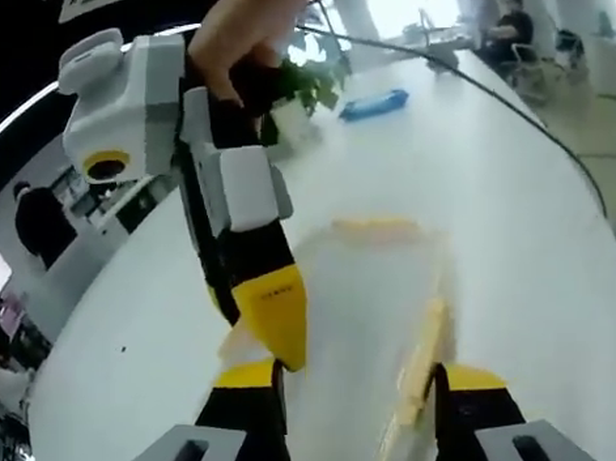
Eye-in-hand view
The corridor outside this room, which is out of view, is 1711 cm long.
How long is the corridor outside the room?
1711 cm
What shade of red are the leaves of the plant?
They're green, not red.
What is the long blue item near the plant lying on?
The blue item is lying on the white table.
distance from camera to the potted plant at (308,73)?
0.589m
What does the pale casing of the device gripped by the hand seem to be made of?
The casing seems to be made of hard plastic.
